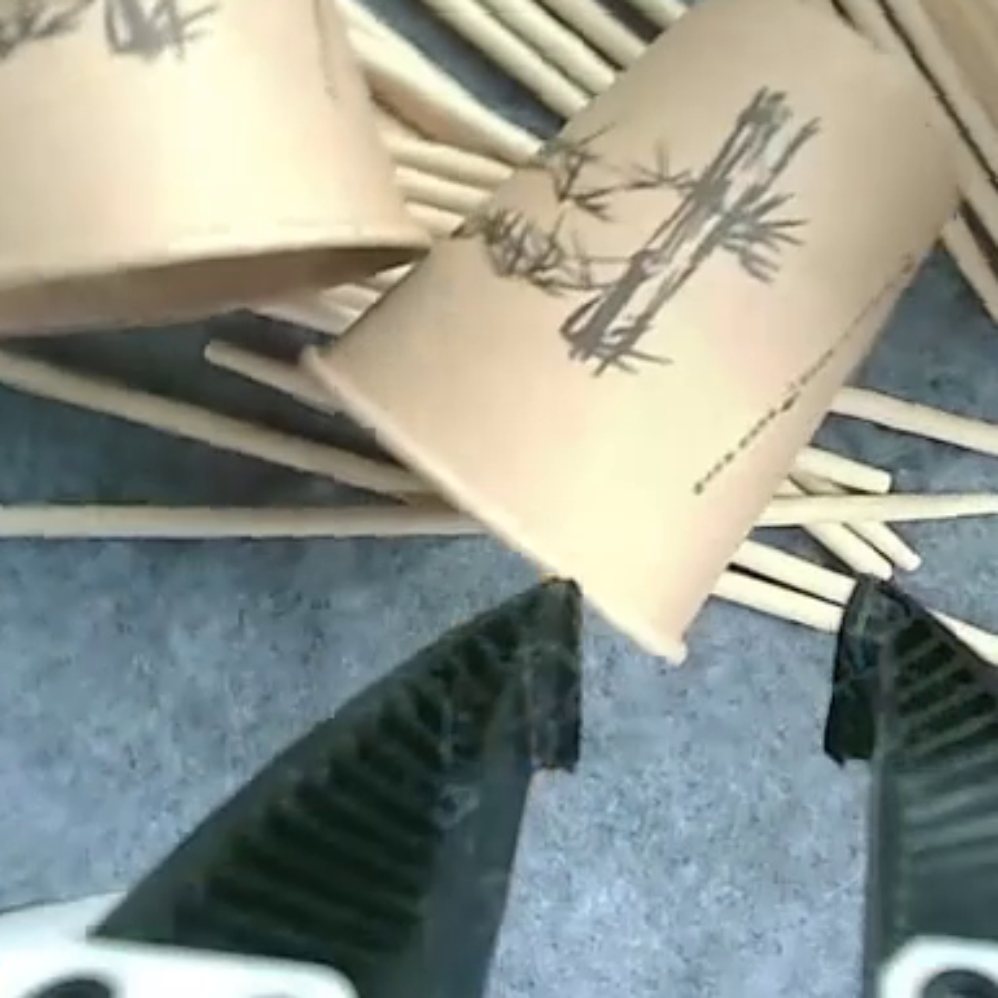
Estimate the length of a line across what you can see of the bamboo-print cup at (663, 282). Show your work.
Real span ≈ 8.6 cm
Edge pixels: (482, 522), (852, 35)
Span in pixels = √((852 - 482)² + (522 - 35)²) = 612 px
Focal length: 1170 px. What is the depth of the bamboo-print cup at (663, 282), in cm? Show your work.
Distance = focal length × real span / span in pixels = 1170 × 8.6 / 612 = 16.4 cm
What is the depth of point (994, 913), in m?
0.081
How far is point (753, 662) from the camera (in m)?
0.240
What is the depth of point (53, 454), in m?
0.214
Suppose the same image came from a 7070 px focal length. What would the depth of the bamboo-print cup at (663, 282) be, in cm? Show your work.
Distance = focal length × real span / span in pixels = 7070 × 8.6 / 612 = 99.3 cm
